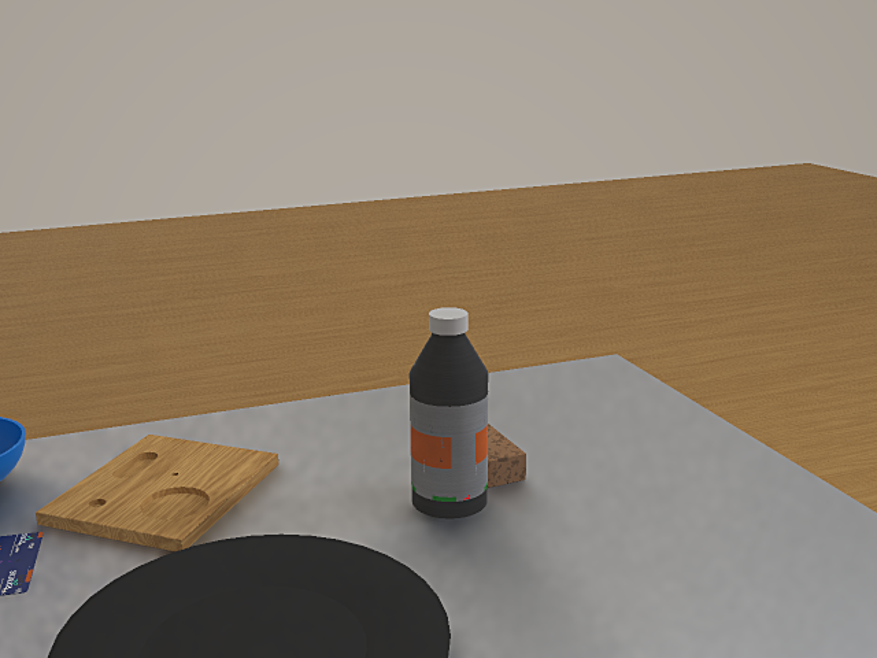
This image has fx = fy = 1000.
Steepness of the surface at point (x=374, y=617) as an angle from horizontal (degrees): 18 degrees
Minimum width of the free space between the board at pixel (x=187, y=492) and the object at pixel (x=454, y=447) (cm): 13.3 cm
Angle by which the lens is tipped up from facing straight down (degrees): 72 degrees
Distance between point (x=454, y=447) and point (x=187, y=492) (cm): 23.1 cm
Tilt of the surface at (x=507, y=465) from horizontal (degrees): 89 degrees
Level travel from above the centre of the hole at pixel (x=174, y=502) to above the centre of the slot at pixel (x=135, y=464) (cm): 8.7 cm
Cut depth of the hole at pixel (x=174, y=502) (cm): 0.6 cm
